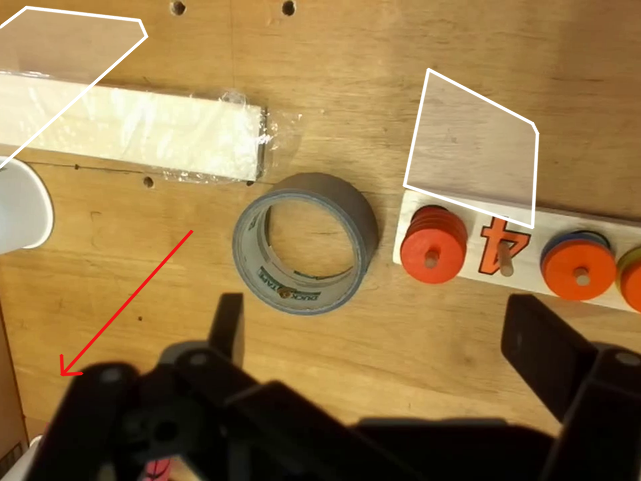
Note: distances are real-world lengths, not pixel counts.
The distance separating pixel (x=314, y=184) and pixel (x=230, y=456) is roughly 0.249 m.
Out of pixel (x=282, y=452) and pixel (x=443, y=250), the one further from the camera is pixel (x=443, y=250).
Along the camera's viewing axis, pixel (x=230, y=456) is 0.097 m out.
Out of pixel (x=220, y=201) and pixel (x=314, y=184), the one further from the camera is pixel (x=220, y=201).
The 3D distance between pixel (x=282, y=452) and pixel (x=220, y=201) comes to 0.316 m.
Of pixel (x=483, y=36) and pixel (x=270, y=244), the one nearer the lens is pixel (x=483, y=36).
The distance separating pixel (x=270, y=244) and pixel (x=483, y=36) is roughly 0.204 m.
